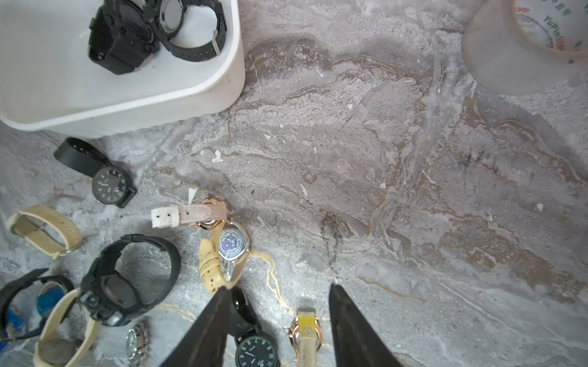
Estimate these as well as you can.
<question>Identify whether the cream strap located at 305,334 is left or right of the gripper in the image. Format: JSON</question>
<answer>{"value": "right"}</answer>
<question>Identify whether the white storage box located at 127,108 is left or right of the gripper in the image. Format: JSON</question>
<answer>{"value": "left"}</answer>
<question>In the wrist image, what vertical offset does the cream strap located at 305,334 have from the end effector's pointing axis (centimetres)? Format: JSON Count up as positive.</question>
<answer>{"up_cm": -12.4}</answer>
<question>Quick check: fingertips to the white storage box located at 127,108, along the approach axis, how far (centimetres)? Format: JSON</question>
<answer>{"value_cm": 12.5}</answer>
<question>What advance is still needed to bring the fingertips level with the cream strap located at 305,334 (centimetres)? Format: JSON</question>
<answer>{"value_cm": 5.3}</answer>
